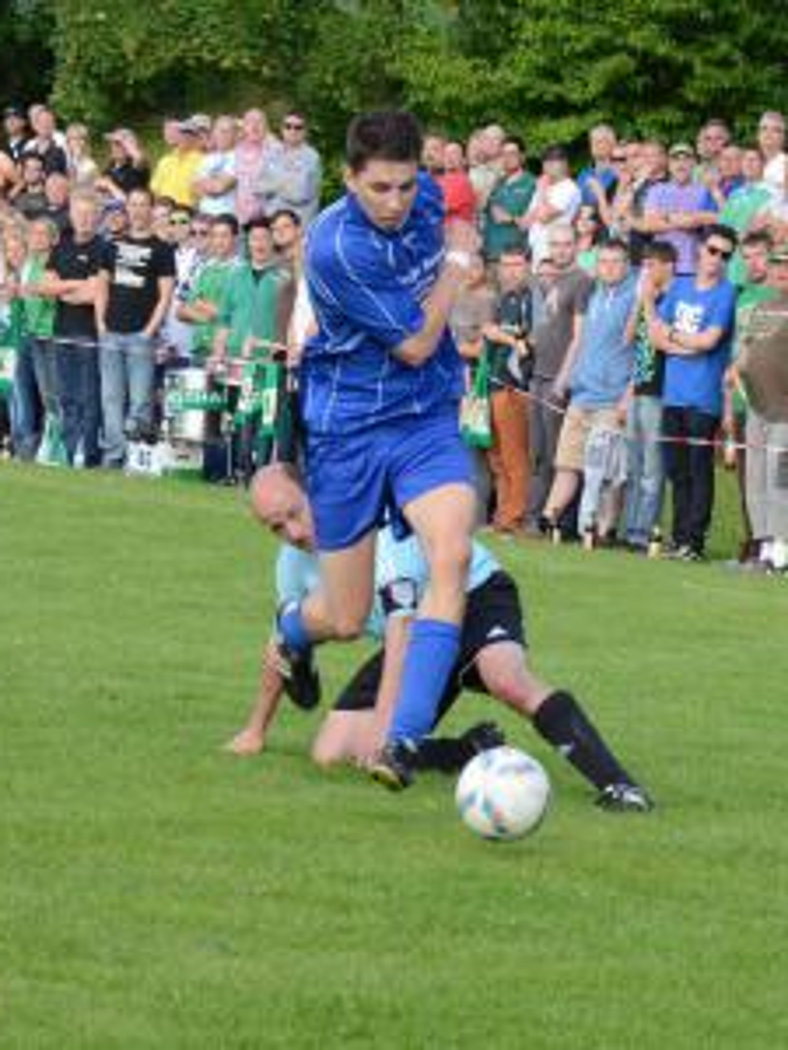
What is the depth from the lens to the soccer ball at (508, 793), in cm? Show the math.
Edge pixels: (453, 792), (551, 792)
Physical size across the line of sight: about 29.2 cm
Size in the image = 551 - 453 = 98 px
Focal length: about 3120 px
Distance = focal length * physical size / size in the image = 3120 * 29.2 / 98 = 929.6 cm
